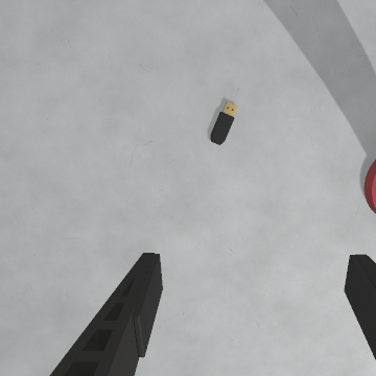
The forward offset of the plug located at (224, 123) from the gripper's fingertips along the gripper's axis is 24.2 cm.
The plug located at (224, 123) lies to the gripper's left.
